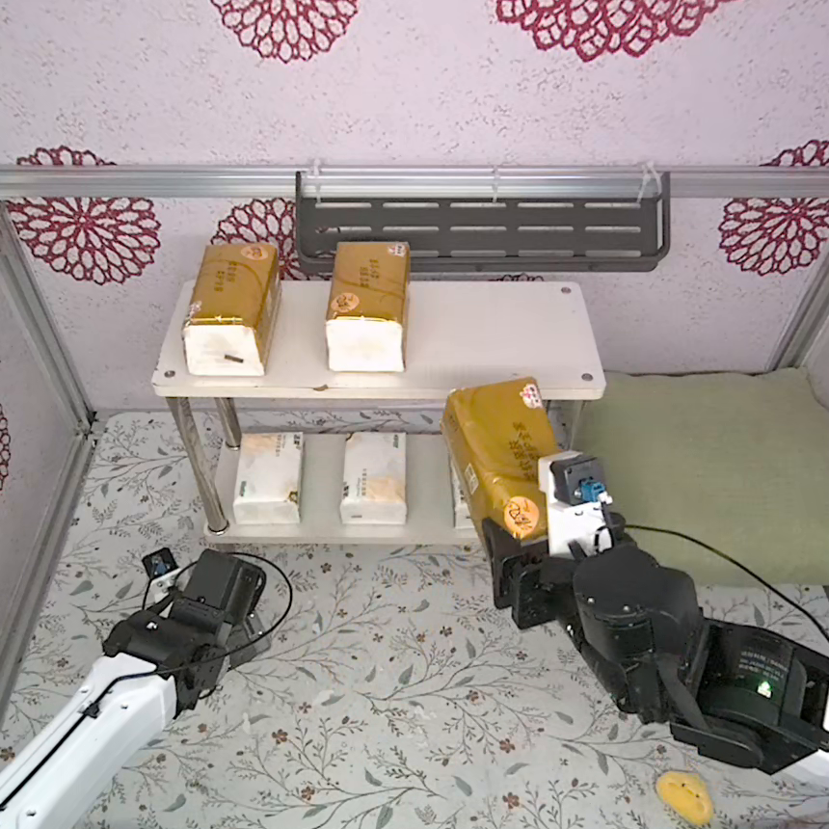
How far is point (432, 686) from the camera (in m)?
0.93
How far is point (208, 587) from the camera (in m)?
0.65
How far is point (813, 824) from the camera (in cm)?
81.9
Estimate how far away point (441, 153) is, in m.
0.94
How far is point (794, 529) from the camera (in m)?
0.94
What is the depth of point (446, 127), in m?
0.92
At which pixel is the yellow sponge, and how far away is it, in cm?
(691, 798), 81.7 cm
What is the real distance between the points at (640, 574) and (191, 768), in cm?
64.2
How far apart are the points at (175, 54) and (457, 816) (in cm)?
94.9
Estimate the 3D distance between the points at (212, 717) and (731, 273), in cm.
98.5
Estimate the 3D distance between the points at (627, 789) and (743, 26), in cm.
90.0
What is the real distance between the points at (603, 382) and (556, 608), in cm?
33.2
